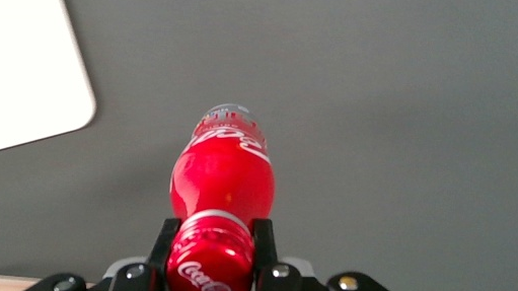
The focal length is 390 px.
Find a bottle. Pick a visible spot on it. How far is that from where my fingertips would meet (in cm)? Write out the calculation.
Where the fingertips would meet: at (212, 241), depth ≈ 15.5 cm
Bottle: at (222, 188), depth ≈ 15.8 cm
Forward = object depth - fingertip depth = 15.8 - 15.5 = 0.3 cm
Right of the fingertips ≈ 0.4 cm
Down from the fingertips ≈ -2.1 cm
Total distance = sqrt(forward^2 + right^2 + down^2) = sqrt(0.3^2 + 0.4^2 + (-2.1)^2) = 2.2 cm
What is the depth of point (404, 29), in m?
0.519
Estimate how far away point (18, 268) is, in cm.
55.4
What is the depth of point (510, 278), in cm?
58.8
